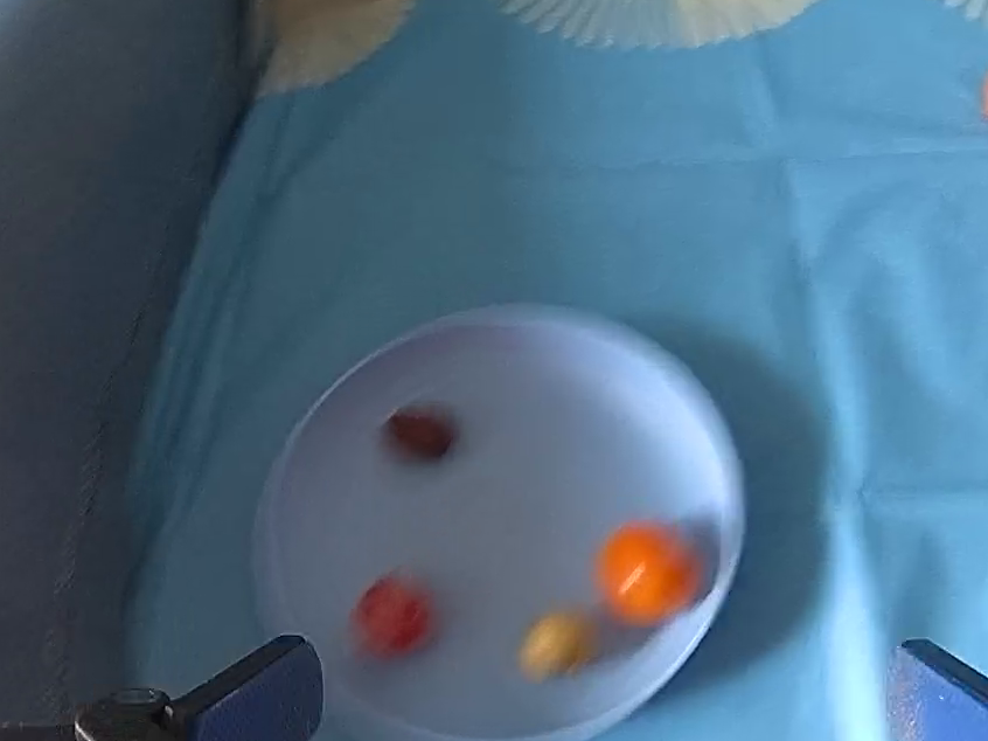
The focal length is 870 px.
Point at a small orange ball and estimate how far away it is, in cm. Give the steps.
Position in the image: (645, 565)
Opposite edges: (597, 574), (701, 574)
Size in pixels = 701 - 597 = 104 px
Physical size ≈ 4.0 cm
Distance = focal length × physical size / size in pixels = 870 × 4.0 / 104 = 33.5 cm
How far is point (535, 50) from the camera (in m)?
0.534
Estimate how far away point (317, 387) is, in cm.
41.6
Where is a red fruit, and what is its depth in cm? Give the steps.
Position in the image: (391, 617)
Opposite edges: (375, 581), (410, 651)
Size in pixels = √((410 - 375)² + (651 - 581)²) = 78 px
Physical size ≈ 3.1 cm
Distance = focal length × physical size / size in pixels = 870 × 3.1 / 78 = 34.6 cm
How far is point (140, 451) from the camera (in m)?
0.395
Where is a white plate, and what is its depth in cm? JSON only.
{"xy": [586, 433], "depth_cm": 38.4}
